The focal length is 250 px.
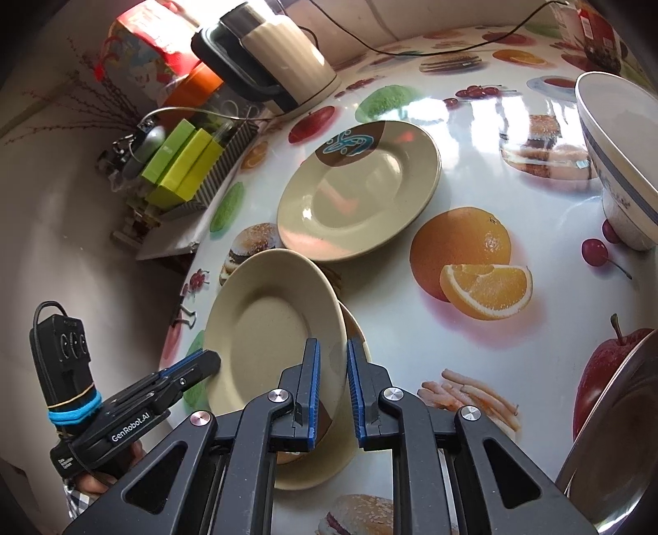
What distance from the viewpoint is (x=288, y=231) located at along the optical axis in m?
0.207

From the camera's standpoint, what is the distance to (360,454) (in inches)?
4.72

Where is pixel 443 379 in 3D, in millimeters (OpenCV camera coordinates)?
(60, 51, 115)

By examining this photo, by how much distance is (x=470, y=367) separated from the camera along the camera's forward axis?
0.109 m

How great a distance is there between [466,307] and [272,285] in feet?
0.419

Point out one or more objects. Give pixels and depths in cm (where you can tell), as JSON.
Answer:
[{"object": "metal dish", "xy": [617, 436]}, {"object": "cream kettle", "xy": [275, 57]}, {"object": "beige plate", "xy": [271, 329], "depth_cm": 16.9}]

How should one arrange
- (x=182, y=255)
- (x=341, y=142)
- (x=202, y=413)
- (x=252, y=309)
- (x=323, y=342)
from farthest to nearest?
1. (x=182, y=255)
2. (x=341, y=142)
3. (x=252, y=309)
4. (x=323, y=342)
5. (x=202, y=413)

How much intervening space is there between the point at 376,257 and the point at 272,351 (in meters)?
0.094

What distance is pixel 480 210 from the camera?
0.136 m

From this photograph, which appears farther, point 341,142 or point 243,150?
point 243,150

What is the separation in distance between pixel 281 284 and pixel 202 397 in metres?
0.163

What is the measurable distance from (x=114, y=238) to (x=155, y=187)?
586 mm

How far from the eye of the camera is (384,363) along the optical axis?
5.39 inches

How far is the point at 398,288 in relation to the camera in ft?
0.493

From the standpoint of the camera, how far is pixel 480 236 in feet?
0.427

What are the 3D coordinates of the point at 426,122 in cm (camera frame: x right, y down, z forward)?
(9.2, -14.8, 19.2)

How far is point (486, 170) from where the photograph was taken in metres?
0.142

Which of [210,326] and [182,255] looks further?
[182,255]
